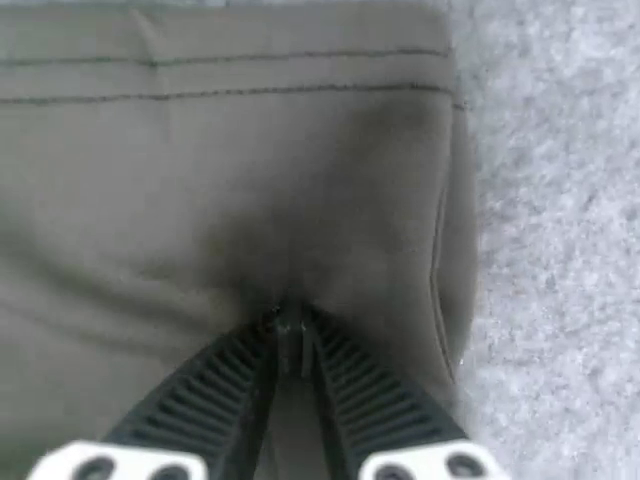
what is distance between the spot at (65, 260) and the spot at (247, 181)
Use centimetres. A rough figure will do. 5 centimeters
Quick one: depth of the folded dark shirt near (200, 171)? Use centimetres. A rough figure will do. 12 centimeters
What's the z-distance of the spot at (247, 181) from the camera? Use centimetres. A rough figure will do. 12 centimeters
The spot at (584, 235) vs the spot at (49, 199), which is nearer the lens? the spot at (49, 199)
